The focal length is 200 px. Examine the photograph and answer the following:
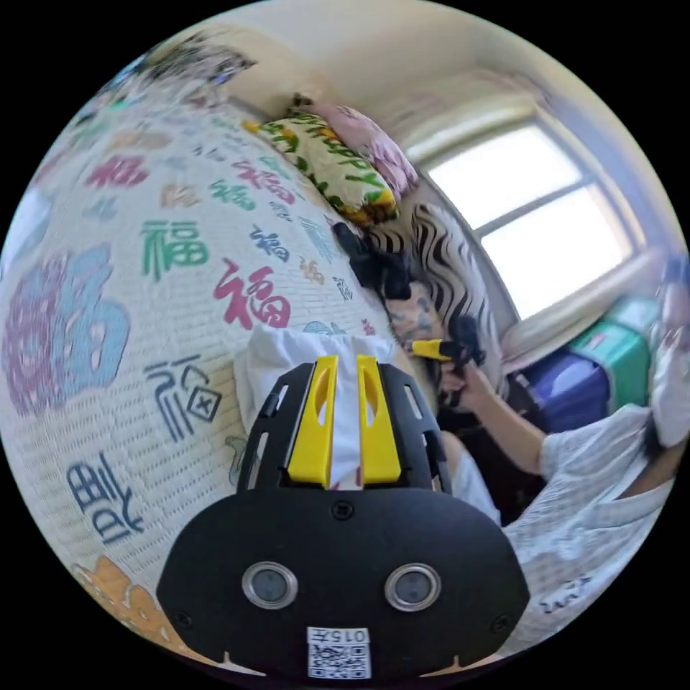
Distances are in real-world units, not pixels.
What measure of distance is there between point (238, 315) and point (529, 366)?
1.303m

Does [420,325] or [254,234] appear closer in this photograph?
[254,234]

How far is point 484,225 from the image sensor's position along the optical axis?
115.2cm

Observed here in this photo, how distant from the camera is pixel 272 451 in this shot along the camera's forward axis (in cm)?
6.7

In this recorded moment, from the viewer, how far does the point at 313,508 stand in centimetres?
4.6

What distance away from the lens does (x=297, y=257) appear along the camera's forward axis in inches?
16.08

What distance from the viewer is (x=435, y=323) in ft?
2.396

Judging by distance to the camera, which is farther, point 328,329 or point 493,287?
point 493,287

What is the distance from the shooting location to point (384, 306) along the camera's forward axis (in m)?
0.733

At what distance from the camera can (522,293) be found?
113.4 centimetres

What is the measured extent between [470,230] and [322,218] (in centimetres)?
113.9

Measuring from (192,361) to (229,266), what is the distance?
0.162m

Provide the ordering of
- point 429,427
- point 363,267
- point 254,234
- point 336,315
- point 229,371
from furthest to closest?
point 363,267
point 336,315
point 254,234
point 229,371
point 429,427

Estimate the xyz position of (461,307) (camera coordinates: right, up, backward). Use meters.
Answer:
(0.444, 0.178, -0.716)

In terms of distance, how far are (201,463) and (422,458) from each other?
20.0 centimetres

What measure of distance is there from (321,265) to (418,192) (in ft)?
4.178

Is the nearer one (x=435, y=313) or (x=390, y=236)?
(x=435, y=313)

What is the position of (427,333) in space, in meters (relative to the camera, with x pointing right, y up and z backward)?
(0.289, 0.071, -0.709)

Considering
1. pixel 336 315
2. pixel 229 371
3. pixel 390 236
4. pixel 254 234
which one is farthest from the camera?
pixel 390 236

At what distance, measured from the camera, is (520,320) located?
1.061 m

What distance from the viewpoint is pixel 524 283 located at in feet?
3.662

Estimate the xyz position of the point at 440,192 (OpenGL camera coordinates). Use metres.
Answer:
(0.671, 1.178, -1.112)

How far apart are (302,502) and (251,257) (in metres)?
0.360
